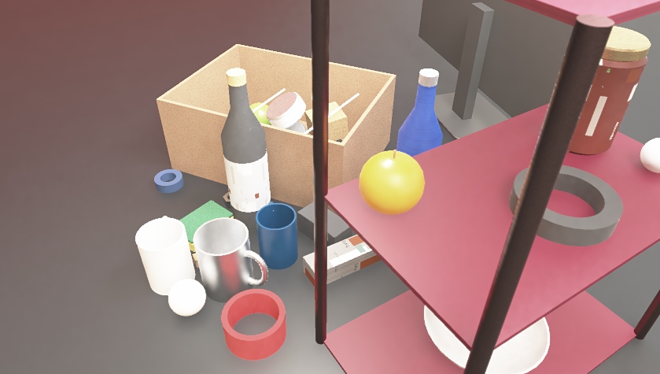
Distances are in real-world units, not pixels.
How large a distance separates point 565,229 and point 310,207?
0.503 m

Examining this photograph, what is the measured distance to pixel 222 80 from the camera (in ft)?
3.853

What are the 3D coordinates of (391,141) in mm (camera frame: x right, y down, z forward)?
(145, -108, 1188)

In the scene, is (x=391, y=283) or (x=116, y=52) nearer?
(x=391, y=283)

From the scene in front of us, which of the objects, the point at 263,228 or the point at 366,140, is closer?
the point at 263,228

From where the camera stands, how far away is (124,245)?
912 millimetres

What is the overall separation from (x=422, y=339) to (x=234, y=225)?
345 millimetres

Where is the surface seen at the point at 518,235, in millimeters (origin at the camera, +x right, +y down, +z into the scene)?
(120, 31, 321)

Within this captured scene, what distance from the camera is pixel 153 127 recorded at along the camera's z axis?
4.026 feet

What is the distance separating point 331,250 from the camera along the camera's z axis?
85.4 centimetres

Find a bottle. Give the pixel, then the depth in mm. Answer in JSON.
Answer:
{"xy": [245, 153], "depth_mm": 845}

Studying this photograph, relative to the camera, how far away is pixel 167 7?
6.194ft

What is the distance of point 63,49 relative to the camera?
5.176 ft

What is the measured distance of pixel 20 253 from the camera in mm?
894

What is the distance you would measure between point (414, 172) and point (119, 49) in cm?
137.2

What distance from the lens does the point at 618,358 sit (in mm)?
740

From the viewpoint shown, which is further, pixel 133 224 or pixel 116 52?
pixel 116 52

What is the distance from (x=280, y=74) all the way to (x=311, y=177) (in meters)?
0.367

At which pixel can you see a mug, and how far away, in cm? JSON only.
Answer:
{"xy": [227, 266], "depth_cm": 76.2}
